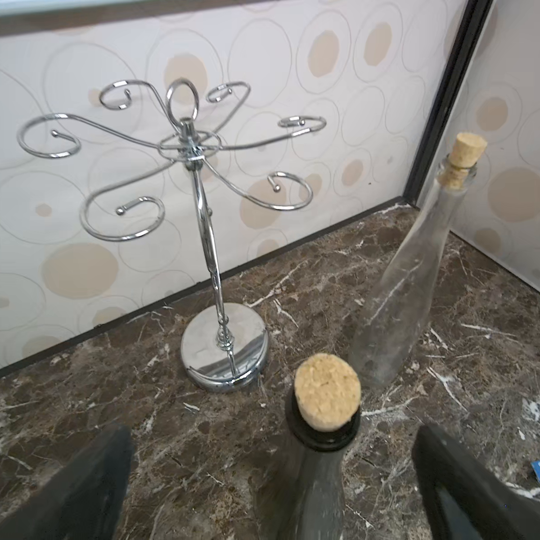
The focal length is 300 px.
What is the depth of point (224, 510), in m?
0.358
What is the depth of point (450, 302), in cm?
55.2
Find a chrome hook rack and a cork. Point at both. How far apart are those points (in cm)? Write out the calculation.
Chrome hook rack: at (225, 362), depth: about 45.8 cm
Cork: at (327, 389), depth: about 10.2 cm
Gap in the image plane: about 13.0 cm
Depth gap = 45.8 - 10.2 = 35.6 cm
Distance = sqrt(gap in the image plane^2 + depth gap^2) = sqrt(13.0^2 + 35.6^2) = 37.9 cm
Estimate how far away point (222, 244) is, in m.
0.602
